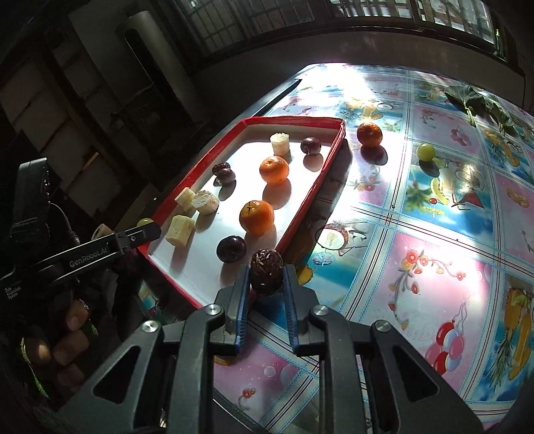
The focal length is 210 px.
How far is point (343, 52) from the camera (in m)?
0.87
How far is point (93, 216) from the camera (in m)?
1.46
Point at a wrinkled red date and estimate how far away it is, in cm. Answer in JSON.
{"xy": [266, 271], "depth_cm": 11.9}
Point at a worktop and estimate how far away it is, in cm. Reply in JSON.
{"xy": [434, 254], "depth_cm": 14.0}
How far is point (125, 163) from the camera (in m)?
1.52
